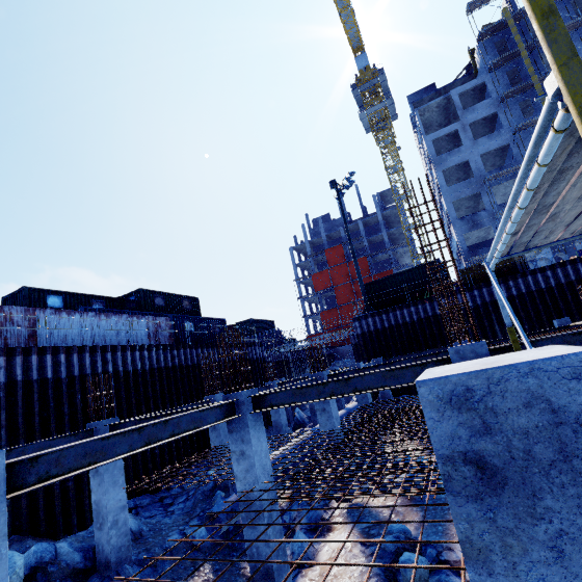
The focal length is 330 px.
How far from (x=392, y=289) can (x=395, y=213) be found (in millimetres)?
47825

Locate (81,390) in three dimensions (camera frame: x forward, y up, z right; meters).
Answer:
(14.01, -4.17, -8.71)

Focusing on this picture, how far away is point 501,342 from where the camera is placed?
31.5 ft

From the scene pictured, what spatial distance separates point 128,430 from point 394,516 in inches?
316

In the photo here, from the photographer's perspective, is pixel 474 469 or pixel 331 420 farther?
pixel 331 420

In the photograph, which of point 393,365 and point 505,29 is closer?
point 393,365

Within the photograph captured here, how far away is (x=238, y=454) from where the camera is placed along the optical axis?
7.32 meters

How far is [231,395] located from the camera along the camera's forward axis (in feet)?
24.9

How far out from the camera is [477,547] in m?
1.13

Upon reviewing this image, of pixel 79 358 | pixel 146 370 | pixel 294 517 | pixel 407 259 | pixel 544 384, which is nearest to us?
pixel 544 384

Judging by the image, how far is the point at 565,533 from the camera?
40.5 inches

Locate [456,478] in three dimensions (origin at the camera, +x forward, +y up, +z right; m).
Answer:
(1.19, -0.70, 0.62)

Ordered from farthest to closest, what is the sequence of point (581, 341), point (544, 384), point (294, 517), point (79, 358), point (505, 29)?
point (505, 29)
point (79, 358)
point (294, 517)
point (581, 341)
point (544, 384)

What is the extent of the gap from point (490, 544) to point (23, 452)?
10323 millimetres

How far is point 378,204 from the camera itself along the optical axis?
69786 mm

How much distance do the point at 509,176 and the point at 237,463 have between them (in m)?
40.1

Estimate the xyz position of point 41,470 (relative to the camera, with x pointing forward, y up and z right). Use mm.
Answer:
(4039, -2177, -3018)

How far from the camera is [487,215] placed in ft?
116

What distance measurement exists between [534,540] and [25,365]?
51.8ft

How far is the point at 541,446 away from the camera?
1.09 m

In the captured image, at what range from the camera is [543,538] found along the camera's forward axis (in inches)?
41.5

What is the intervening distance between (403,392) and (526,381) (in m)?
23.0

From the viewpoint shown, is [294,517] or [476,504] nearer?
[476,504]
